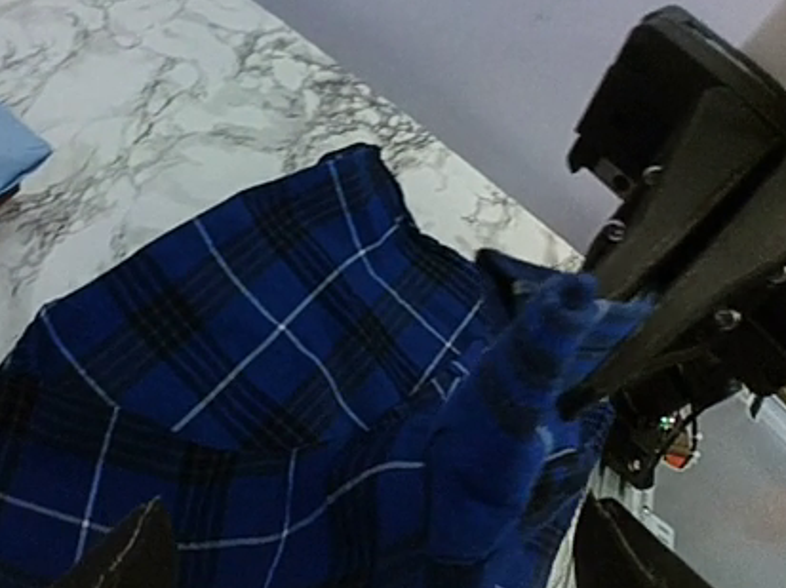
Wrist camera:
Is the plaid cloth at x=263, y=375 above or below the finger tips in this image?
Above.

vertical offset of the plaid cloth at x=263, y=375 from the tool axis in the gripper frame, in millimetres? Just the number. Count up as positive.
-184

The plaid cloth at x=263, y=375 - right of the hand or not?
No.

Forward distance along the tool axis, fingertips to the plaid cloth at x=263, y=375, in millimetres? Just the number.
263

